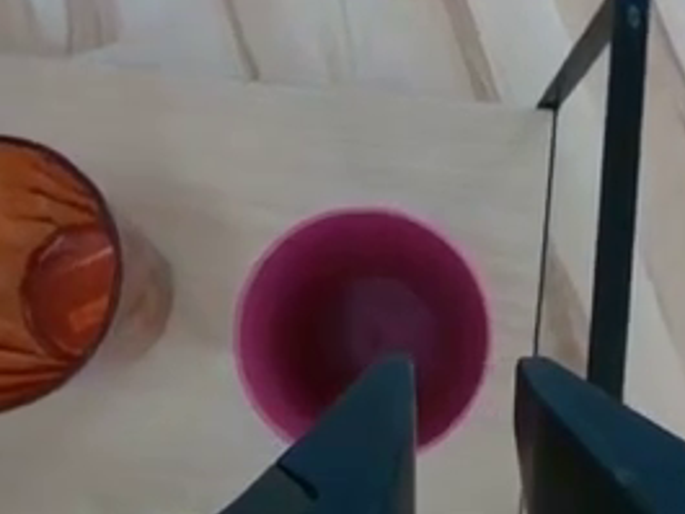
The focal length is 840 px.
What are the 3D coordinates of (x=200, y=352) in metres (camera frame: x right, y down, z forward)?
(-0.064, 0.044, 0.390)

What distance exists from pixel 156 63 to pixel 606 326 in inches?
11.70

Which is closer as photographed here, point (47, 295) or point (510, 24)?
point (47, 295)

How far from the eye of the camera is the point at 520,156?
39.2cm

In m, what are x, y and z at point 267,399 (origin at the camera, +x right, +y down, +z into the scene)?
(-0.022, 0.042, 0.253)

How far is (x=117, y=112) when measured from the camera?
0.40 metres

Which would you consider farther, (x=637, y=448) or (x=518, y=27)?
(x=518, y=27)

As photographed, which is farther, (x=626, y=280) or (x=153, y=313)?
(x=153, y=313)

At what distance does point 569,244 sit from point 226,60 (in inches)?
7.99

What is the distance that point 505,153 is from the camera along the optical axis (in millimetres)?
392

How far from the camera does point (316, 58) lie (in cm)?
44.3

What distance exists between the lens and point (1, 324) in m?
0.35

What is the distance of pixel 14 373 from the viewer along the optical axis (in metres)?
0.32

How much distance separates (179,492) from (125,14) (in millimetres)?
247

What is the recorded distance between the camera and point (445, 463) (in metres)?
0.37

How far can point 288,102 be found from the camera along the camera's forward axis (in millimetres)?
400

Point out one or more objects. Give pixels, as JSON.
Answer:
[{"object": "magenta cup", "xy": [358, 318]}]

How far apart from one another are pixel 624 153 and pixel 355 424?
0.19 meters
